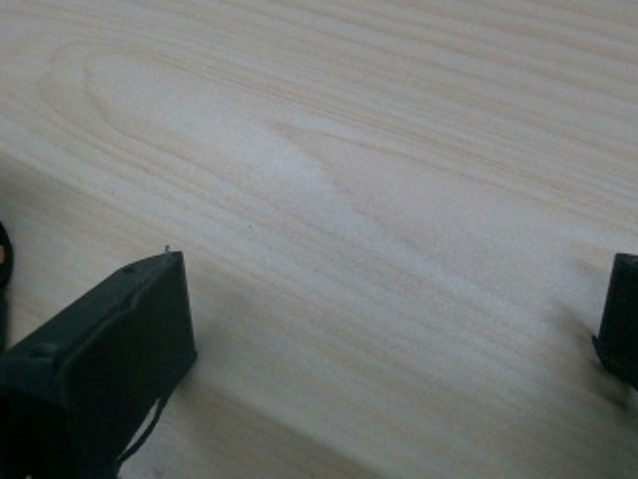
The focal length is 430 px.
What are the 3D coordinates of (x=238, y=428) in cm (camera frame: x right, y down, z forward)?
(-1.7, 3.9, 9.1)

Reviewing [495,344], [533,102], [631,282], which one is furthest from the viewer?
[533,102]

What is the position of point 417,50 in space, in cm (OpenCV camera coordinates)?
(3.2, -6.1, 13.7)

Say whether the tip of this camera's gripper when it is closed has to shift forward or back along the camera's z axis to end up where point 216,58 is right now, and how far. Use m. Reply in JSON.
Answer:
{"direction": "forward", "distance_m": 0.031}

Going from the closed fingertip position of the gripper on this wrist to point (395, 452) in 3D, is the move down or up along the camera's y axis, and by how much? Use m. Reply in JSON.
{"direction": "down", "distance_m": 0.034}

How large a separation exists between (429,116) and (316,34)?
5.0 centimetres

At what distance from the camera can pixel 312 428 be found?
0.294 feet

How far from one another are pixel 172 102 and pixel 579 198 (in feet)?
0.392

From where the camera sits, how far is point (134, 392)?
0.225ft

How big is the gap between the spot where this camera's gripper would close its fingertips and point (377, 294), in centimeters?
1.2

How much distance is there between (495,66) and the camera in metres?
0.131

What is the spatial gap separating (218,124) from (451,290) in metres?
0.081

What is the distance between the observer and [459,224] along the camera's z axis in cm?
10.8

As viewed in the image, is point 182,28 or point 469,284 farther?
point 182,28

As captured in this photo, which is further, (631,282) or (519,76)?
(519,76)

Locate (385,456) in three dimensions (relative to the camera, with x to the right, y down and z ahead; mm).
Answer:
(14, 44, 86)

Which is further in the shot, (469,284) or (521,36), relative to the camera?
(521,36)

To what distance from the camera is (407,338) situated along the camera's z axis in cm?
9.6

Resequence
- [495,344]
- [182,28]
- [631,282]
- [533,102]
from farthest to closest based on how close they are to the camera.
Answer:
[182,28] → [533,102] → [495,344] → [631,282]

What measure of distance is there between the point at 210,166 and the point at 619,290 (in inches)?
4.00

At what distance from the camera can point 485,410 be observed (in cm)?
8.8

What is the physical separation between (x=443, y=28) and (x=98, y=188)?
11.7 cm

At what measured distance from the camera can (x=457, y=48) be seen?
0.136 metres

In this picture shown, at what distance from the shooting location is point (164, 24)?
15.1 cm

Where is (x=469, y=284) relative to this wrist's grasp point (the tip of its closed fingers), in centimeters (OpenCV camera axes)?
(1.7, 0.2, -1.1)

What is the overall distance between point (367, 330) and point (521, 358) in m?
0.034

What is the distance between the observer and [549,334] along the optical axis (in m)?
0.093
